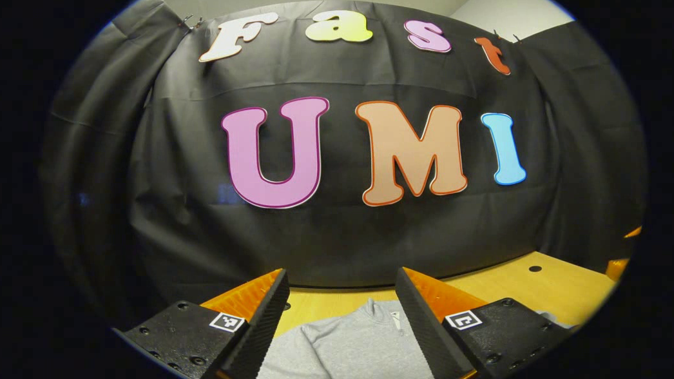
[request] From point (x=404, y=323), how far is point (x=337, y=71) (inches)? Tell me briefly.
[reply] My estimate is 31.3 inches.
[request] How far away from the viewer does point (x=236, y=162) sit (inches)? Tell me briefly.
[reply] I'd say 20.9 inches.
[request] I'm trying to figure out if point (x=337, y=71) or point (x=404, y=323) is closer to the camera. Which? Tell me briefly.
[reply] Point (x=404, y=323), by the look of it.
[request] how far away is point (x=511, y=129) from the camera in this shot
I need it in inches. Tell me briefly.
[reply] It's 19.4 inches away.
[request] Give me the range from the camera to point (x=299, y=334). I need it in inches. Tell me briefly.
[reply] Depth: 14.0 inches.
[request] Range to point (x=332, y=227) (inches)? Tell me briefly.
[reply] Roughly 21.6 inches from the viewpoint.
[request] Point (x=178, y=223) — depth (inches)? Tell me briefly.
[reply] Depth: 20.0 inches.
[request] How far is point (x=299, y=334) located from point (x=332, y=227) (inches)? Tell me briefly.
[reply] It's about 13.0 inches.
